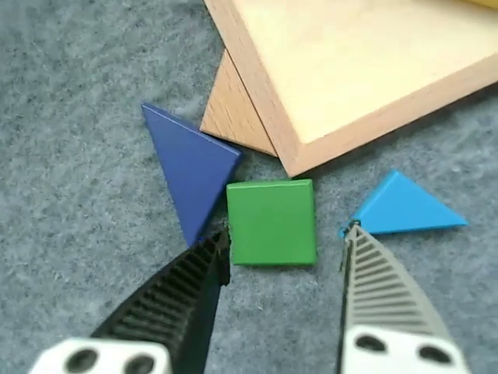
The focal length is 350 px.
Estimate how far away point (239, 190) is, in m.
0.143
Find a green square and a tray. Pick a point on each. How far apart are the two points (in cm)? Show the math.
Green square: pixel (272, 222), depth ≈ 14.2 cm
Tray: pixel (253, 71), depth ≈ 13.9 cm
Offset in the image plane ≈ 6.0 cm
Depth offset = 14.2 - 13.9 = 0.3 cm
Straight-line distance = √(offset in the image plane² + depth offset²) = √(6.0² + 0.3²) = 6.0 cm
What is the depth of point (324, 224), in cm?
14.9
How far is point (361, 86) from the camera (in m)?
0.139
